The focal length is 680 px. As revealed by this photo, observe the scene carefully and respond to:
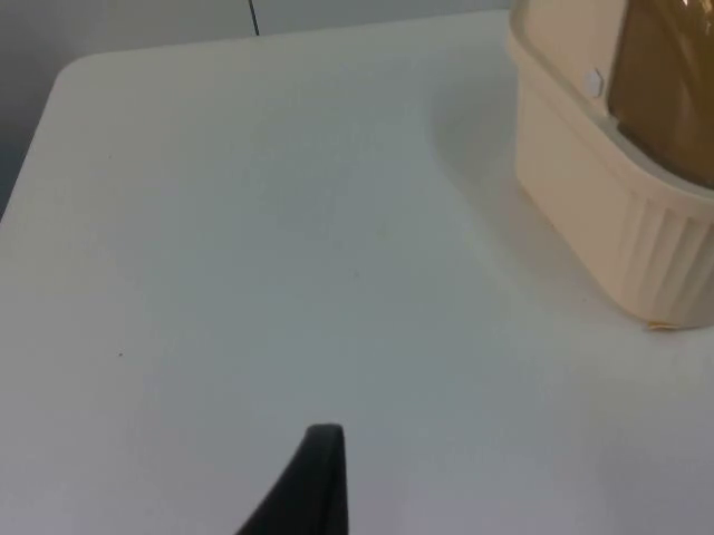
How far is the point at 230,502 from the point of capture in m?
0.41

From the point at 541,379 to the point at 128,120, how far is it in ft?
1.51

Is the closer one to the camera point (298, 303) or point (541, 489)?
point (541, 489)

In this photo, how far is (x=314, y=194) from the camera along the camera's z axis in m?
0.58

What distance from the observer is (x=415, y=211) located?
557 millimetres

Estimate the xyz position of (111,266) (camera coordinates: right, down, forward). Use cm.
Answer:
(-19.8, -1.0, 54.3)

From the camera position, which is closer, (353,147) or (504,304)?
(504,304)

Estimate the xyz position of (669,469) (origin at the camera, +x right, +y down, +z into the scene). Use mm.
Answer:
(180, 111, 403)

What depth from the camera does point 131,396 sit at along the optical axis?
0.46 m

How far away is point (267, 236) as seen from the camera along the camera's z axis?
55.2 centimetres

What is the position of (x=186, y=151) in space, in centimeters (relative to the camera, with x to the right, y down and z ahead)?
(-16.0, -11.8, 63.0)

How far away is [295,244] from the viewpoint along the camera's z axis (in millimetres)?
544

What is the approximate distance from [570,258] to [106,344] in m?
0.34

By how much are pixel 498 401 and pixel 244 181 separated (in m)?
0.30

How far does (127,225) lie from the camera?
573mm

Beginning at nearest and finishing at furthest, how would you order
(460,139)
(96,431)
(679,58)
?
(679,58), (96,431), (460,139)

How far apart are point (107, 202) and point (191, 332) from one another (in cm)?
17.3

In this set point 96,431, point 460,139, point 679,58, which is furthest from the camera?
point 460,139

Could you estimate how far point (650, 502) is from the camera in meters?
0.39

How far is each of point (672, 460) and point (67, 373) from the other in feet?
1.30

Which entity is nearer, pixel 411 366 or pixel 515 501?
pixel 515 501

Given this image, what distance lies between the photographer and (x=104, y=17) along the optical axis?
2.363ft

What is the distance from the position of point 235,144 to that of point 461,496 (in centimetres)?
38.2
